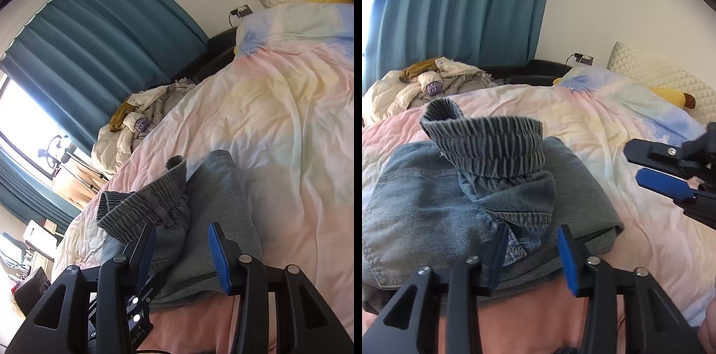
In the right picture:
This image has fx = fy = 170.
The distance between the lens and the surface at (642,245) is 191 mm.
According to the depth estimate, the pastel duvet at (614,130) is 520 mm from the camera.
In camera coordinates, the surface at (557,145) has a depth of 287 mm.
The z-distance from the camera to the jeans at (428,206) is 129 mm.
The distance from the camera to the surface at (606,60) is 1006 mm.
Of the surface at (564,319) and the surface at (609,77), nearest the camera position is the surface at (564,319).
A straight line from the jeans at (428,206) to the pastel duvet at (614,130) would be 565 mm long.
